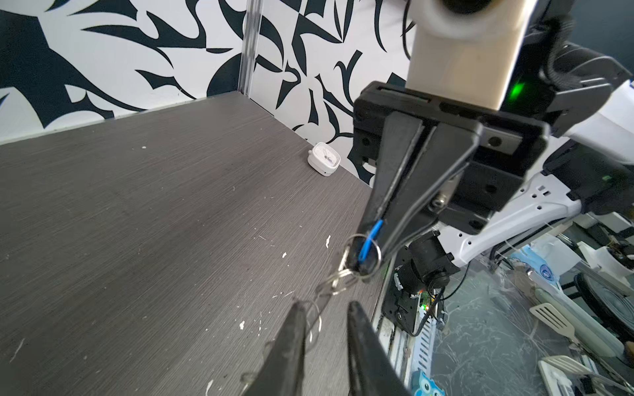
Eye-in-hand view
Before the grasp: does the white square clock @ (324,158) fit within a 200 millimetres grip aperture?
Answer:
yep
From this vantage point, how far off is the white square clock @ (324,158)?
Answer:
around 670 millimetres
